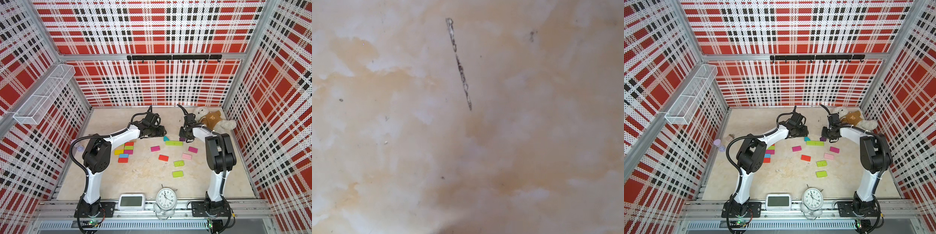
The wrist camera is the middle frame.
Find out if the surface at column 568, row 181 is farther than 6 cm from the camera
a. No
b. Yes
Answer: b
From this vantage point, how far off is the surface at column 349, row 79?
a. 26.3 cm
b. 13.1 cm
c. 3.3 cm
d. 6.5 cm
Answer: b
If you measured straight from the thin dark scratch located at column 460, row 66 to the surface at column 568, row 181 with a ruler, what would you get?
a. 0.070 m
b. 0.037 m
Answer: a
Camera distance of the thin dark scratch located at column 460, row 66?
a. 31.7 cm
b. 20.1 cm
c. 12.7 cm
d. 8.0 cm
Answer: c
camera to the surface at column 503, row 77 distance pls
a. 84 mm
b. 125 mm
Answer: b
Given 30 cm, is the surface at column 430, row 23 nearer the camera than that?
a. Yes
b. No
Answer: a
